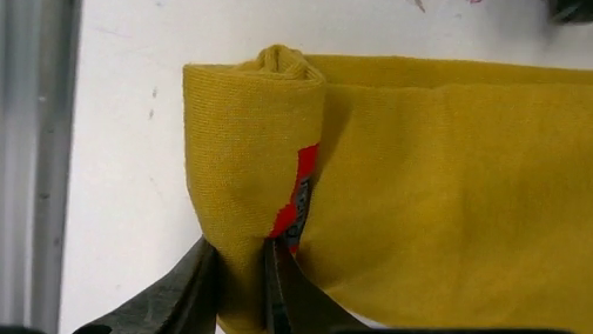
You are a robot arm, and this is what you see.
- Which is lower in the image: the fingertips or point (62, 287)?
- point (62, 287)
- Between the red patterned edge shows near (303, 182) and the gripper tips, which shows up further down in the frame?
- the gripper tips
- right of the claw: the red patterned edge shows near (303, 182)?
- yes
